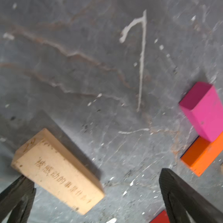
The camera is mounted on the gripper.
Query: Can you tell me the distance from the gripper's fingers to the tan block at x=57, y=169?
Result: 3 centimetres, roughly.
